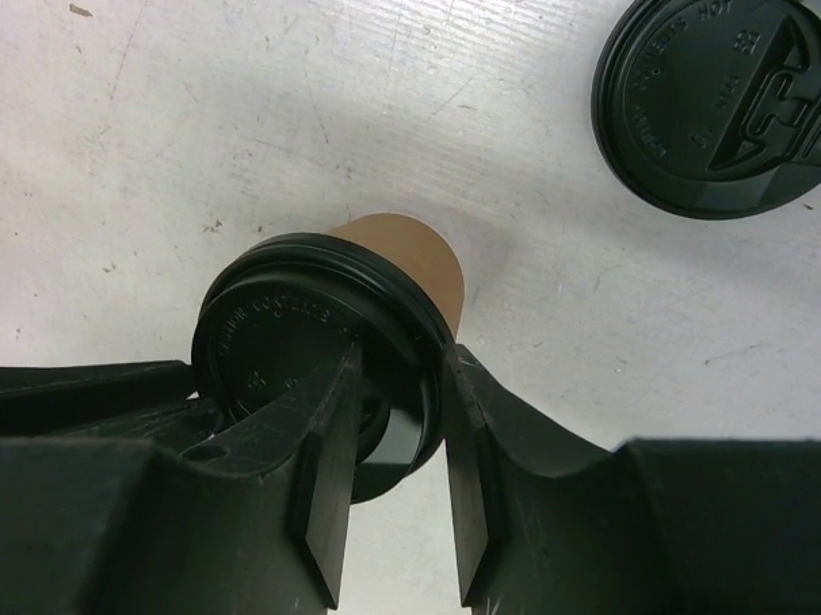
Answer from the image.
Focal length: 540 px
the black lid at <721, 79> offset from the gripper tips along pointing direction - 83 millimeters
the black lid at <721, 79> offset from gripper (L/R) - 105 millimeters to the right
